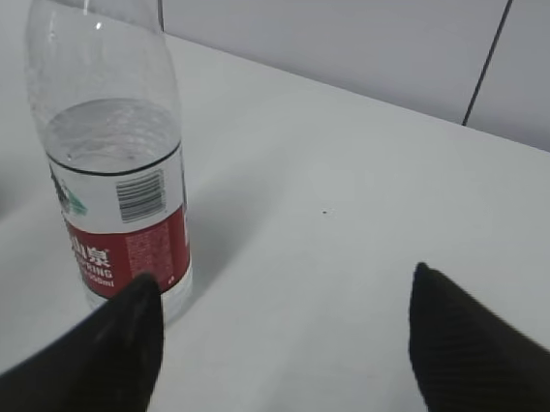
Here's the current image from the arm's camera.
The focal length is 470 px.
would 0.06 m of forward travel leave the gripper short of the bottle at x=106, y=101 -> yes
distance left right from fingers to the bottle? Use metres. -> Looks like 0.072 m to the left.
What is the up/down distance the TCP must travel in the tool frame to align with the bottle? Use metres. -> Offset is 0.030 m up.
